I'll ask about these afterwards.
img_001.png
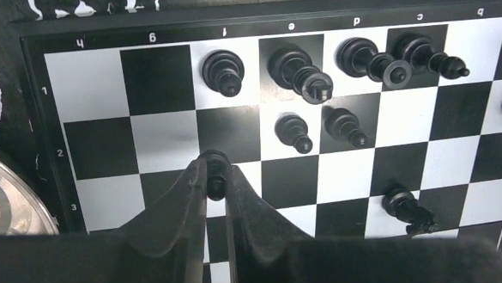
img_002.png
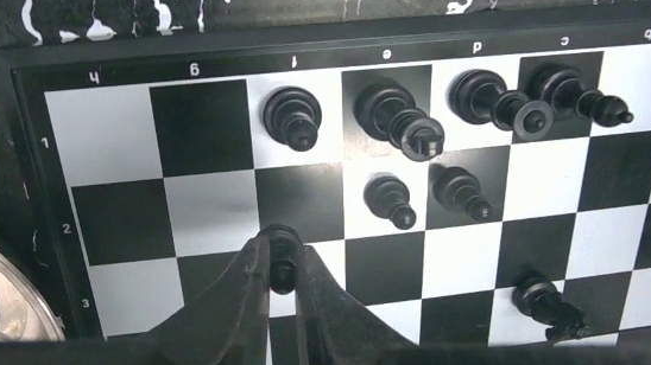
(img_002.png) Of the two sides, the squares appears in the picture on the left.
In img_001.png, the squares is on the left.
